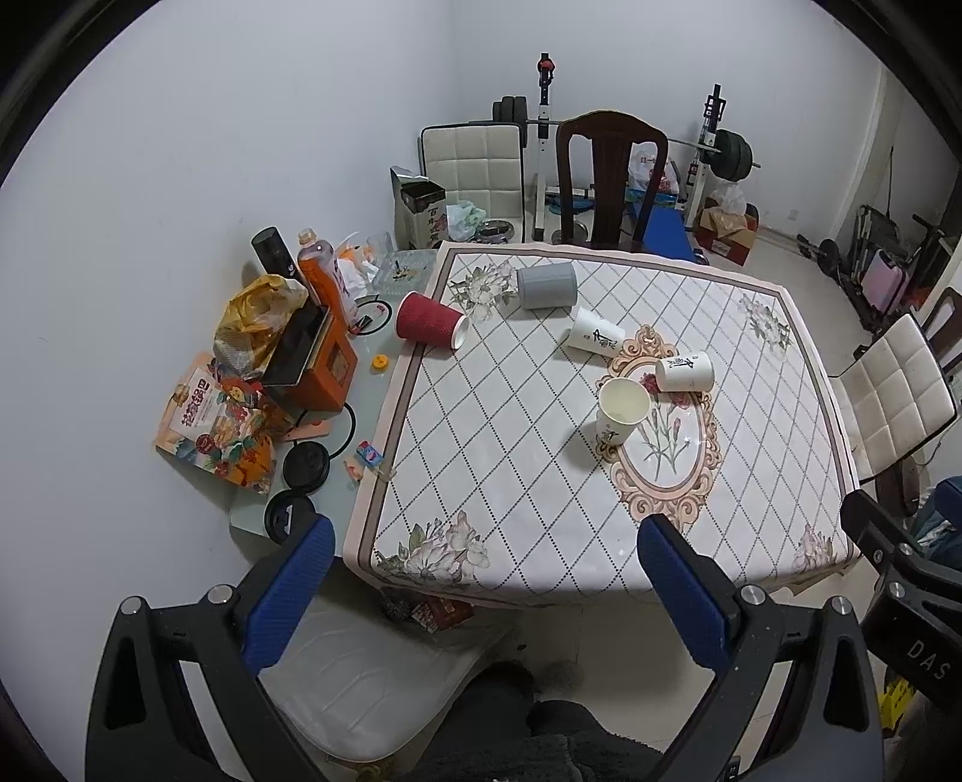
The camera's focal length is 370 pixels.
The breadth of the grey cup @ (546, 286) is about 10.9 cm.
